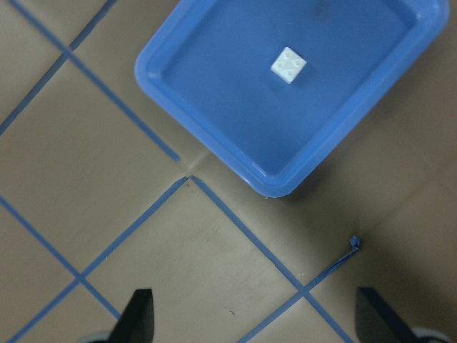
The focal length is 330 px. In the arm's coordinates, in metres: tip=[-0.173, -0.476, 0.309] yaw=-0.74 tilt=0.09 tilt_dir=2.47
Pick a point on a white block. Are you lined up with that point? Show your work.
White block: pixel (288, 66)
Where the gripper would land: (259, 195)
Offset right in the picture ≈ 0.036 m
Offset up in the picture ≈ 0.164 m
Picture right, in the arm's axes = (cos(yaw), sin(yaw)) = (cos(-0.74), sin(-0.74)) = (0.738, -0.674)
Picture up, in the arm's axes = (-sin(yaw), cos(yaw)) = (0.674, 0.738)
Move = offset right × picture right + offset up × picture up = 0.036 × (0.738, -0.674) + 0.164 × (0.674, 0.738) = (0.137, 0.097) m
New position = tip + move = (-0.173, -0.476) + (0.137, 0.097) = (-0.036, -0.379) m
Length of the move = √(0.137² + 0.097²) = 0.168 m
Lined up (within 0.02 m)? 0.168 ≥ 0.02, so no
